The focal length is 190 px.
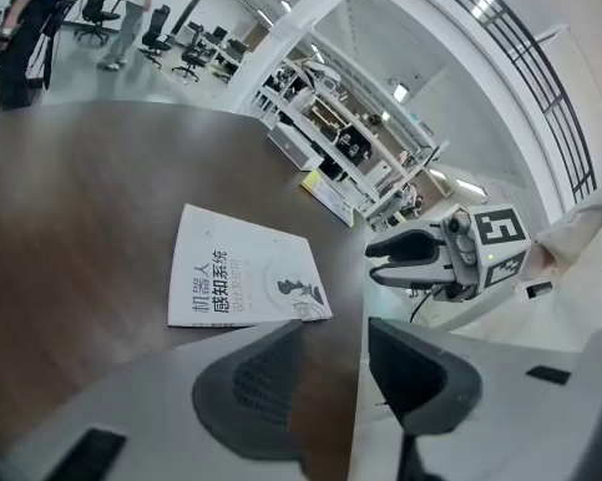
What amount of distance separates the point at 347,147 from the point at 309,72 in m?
1.114

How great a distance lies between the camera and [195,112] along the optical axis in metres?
0.506

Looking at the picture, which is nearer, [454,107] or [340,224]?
[340,224]

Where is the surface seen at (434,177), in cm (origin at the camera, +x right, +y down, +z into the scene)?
(375.8, -180.5, 435.5)

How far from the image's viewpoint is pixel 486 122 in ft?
4.996

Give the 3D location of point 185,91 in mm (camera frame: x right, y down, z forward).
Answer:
(-2326, -2746, 2792)

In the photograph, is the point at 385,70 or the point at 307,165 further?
the point at 385,70

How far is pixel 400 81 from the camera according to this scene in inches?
109.45

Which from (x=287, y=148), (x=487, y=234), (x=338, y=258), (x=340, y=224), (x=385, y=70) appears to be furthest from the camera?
(x=385, y=70)

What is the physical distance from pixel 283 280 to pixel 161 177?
28.7 cm

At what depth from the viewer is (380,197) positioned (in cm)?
211.2

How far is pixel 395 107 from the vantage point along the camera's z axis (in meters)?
1.597

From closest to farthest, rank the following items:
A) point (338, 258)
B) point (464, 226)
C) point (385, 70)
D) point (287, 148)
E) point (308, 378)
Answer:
point (464, 226)
point (308, 378)
point (338, 258)
point (287, 148)
point (385, 70)

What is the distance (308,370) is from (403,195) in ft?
14.596

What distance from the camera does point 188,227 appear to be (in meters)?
0.280

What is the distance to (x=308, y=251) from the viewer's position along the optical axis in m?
0.438

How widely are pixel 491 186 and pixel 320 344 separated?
4508 mm

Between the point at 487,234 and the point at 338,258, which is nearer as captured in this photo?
the point at 487,234

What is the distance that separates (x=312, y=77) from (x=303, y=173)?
1671 mm

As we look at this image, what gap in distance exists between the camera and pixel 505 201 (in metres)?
2.363

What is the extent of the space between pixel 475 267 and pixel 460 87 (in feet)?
10.147

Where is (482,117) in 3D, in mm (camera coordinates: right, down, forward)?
(2413, -1694, 1526)

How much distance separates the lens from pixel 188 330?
20.1 cm
